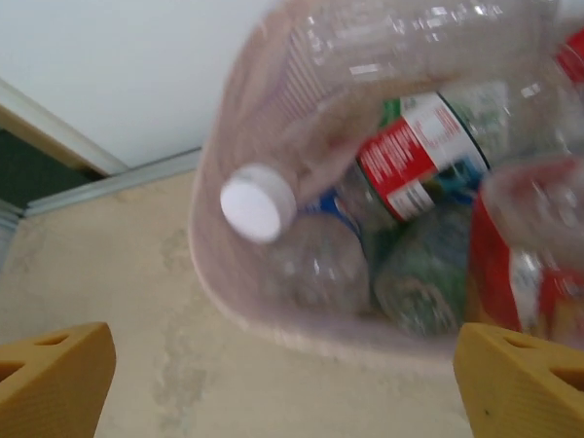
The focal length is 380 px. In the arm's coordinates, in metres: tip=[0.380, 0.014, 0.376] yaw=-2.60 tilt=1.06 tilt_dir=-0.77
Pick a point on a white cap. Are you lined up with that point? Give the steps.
White cap: pixel (257, 202)
Where the gripper would land if it went straight down: (437, 408)
Gap right in the image ≈ -0.044 m
Gap up in the image ≈ 0.084 m
Image right, in the arm's axes = (cos(yaw), sin(yaw)) = (cos(-2.60), sin(-2.60)) = (-0.857, -0.516)
Image up, in the arm's axes = (-sin(yaw), cos(yaw)) = (0.516, -0.857)
Move = gap right * image right + gap up * image up = -0.044 * (-0.857, -0.516) + 0.084 * (0.516, -0.857) = (0.081, -0.049) m
New position = tip + move = (0.380, 0.014) + (0.081, -0.049) = (0.461, -0.035) m
Distance to move = sqrt(0.081^2 + (-0.049)^2) = 0.095 m
Lined up (within 0.02 m)? 0.095 >= 0.02, so no
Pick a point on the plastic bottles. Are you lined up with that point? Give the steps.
Plastic bottles: pixel (419, 156)
Where the gripper would land if it went straight down: (437, 408)
Gap right in the image ≈ 0.038 m, ignoring height (the point only appears left of the landing spot because of the viewpoint)
Gap up in the image ≈ 0.125 m
Image right, in the arm's axes = (cos(yaw), sin(yaw)) = (cos(-2.60), sin(-2.60)) = (-0.857, -0.516)
Image up, in the arm's axes = (-sin(yaw), cos(yaw)) = (0.516, -0.857)
Move = gap right * image right + gap up * image up = 0.038 * (-0.857, -0.516) + 0.125 * (0.516, -0.857) = (0.032, -0.127) m
New position = tip + move = (0.380, 0.014) + (0.032, -0.127) = (0.412, -0.113) m
Distance to move = sqrt(0.032^2 + (-0.127)^2) = 0.131 m
Lined up (within 0.02 m)? 0.131 >= 0.02, so no
